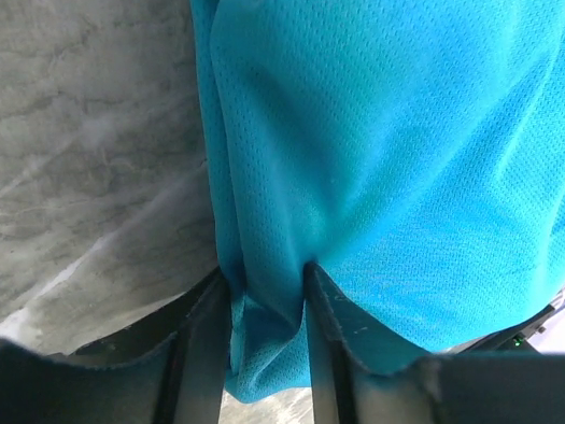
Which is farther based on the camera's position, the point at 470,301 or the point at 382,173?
the point at 470,301

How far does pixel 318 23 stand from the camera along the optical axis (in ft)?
0.28

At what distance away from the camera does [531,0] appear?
10.8cm

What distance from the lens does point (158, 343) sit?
77mm

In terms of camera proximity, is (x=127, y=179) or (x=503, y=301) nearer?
(x=127, y=179)

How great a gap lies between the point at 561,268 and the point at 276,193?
137mm

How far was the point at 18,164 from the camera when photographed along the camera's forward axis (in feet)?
0.30

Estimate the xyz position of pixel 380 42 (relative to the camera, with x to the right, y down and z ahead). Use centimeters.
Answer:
(2.2, -3.7, 9.3)

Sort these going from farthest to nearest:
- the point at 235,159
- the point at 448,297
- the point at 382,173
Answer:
the point at 448,297, the point at 382,173, the point at 235,159

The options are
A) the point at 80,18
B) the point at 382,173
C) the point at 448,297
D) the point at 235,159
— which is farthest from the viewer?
the point at 448,297

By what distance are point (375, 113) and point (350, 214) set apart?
34mm

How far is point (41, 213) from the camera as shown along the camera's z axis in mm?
100

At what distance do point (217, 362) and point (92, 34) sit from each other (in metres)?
0.09

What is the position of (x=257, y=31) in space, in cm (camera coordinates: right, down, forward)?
(-0.5, -3.5, 8.3)

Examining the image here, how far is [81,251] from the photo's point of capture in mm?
113

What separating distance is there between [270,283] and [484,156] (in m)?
0.08

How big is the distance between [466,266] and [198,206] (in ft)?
0.34

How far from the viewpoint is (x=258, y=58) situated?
8.8 cm

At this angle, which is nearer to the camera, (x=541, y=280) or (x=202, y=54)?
(x=202, y=54)

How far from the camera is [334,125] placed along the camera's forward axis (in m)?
0.10

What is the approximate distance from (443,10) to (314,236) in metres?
0.07

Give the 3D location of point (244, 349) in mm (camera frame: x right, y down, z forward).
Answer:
(-13, 48, 146)

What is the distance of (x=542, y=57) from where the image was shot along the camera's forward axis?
4.77 inches
